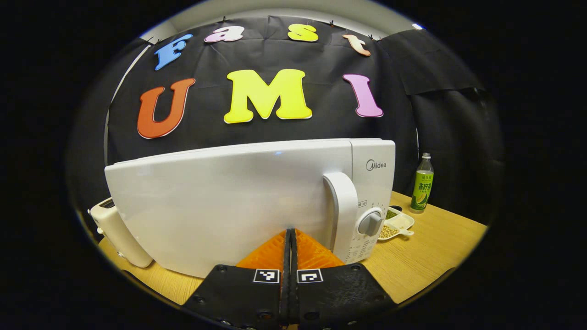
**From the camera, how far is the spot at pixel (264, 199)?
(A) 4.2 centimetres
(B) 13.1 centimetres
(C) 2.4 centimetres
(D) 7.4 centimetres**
(B) 13.1 centimetres

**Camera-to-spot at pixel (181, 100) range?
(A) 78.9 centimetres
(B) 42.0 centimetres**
(B) 42.0 centimetres

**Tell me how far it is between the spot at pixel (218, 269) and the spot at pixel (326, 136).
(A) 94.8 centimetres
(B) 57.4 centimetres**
(B) 57.4 centimetres

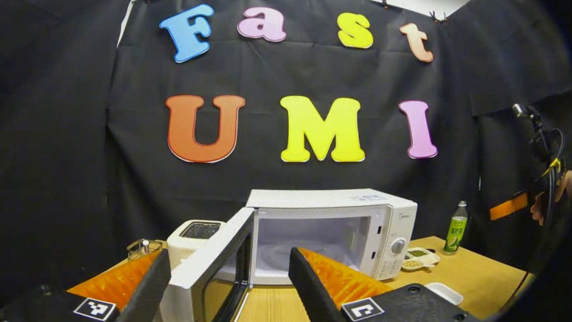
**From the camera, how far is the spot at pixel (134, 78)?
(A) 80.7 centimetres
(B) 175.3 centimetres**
(A) 80.7 centimetres

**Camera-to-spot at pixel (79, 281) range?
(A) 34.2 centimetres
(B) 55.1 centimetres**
(B) 55.1 centimetres

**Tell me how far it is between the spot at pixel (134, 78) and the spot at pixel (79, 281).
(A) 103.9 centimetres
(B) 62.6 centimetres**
(A) 103.9 centimetres

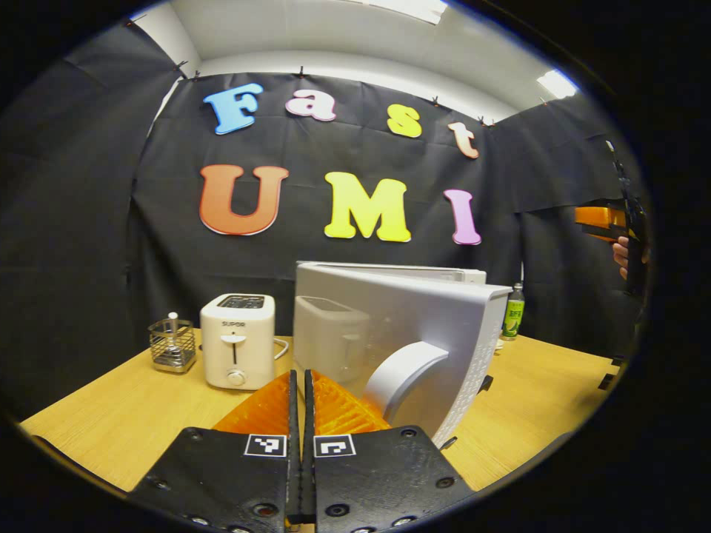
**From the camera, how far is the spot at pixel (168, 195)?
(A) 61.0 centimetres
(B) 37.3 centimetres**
(A) 61.0 centimetres

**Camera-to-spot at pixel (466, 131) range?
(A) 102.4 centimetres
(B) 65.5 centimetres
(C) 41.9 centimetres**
(A) 102.4 centimetres

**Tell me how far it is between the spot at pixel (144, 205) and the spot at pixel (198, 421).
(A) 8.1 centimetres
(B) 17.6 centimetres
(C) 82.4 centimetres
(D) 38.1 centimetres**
(C) 82.4 centimetres

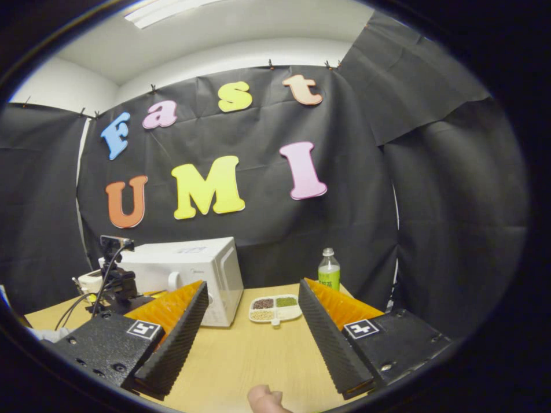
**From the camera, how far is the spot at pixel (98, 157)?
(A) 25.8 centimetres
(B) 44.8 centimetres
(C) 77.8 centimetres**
(C) 77.8 centimetres

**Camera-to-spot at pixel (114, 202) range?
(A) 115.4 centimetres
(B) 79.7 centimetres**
(B) 79.7 centimetres

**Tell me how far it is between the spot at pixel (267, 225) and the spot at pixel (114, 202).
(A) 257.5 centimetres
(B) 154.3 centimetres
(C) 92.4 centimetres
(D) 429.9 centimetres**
(C) 92.4 centimetres

